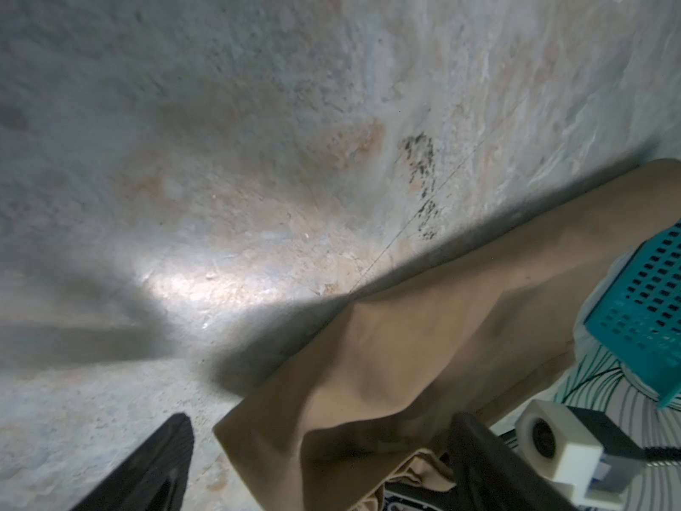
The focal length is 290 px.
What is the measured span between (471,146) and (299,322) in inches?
4.40

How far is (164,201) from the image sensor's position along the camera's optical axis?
80 millimetres

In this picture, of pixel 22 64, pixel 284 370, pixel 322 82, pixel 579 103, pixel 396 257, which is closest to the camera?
pixel 22 64

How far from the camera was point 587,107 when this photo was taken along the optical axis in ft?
0.58

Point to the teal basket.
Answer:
(669, 283)

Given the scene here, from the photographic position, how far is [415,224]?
143 mm

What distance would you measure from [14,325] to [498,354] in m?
0.28

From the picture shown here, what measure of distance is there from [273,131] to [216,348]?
0.08m

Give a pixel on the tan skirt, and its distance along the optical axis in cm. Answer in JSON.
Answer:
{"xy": [427, 337], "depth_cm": 15.4}

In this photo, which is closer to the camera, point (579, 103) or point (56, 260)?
point (56, 260)

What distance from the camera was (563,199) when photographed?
0.21 meters

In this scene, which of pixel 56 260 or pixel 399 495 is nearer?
pixel 56 260

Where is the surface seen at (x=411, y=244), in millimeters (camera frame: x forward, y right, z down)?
(148, 36, -5)

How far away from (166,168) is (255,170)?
2.5 centimetres

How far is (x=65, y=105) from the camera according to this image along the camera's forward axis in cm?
6.1

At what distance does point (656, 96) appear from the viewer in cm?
22.0

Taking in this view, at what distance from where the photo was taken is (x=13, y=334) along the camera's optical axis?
0.07 metres

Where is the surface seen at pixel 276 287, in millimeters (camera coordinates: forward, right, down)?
(114, -26, 12)

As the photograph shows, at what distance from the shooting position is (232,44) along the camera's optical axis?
0.241 feet
